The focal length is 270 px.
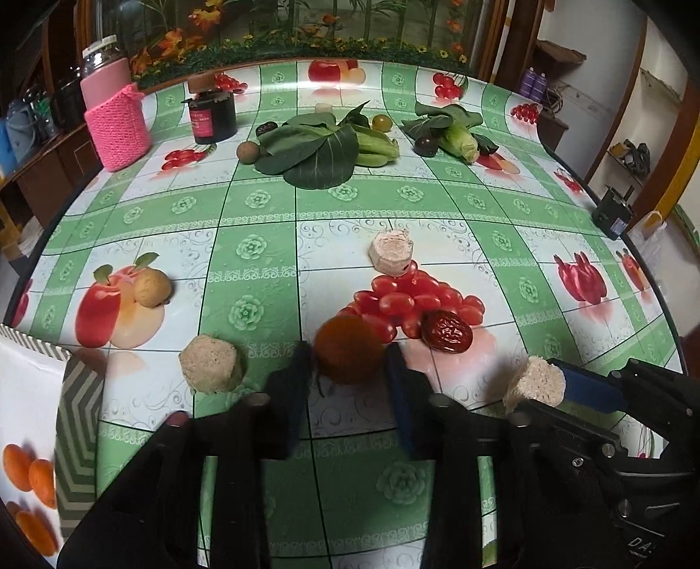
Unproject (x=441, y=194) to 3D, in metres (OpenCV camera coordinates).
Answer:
(0.085, -0.082, 0.223)

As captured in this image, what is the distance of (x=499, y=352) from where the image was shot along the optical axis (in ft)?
0.46

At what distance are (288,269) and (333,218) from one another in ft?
0.18

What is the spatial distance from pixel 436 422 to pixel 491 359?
0.09 meters

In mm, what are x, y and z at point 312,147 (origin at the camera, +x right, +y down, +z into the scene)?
(-29, -116, 204)

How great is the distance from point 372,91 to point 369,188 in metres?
0.27

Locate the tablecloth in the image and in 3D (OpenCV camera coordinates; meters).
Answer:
(262, 210), at (-0.063, -0.057, 0.190)

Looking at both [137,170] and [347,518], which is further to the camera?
[137,170]

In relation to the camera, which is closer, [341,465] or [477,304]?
[341,465]

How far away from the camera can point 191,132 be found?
284 mm

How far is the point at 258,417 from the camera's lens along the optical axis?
0.07 meters

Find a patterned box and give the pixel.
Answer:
(44, 437)

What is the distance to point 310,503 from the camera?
90mm

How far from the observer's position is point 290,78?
0.32 metres

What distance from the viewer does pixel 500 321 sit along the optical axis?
0.15 m

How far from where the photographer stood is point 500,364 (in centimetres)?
13.5

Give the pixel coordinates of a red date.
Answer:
(448, 332)

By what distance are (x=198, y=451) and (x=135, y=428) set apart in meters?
0.08

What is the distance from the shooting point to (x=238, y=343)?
13.1cm

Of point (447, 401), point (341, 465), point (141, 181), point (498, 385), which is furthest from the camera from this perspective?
point (141, 181)
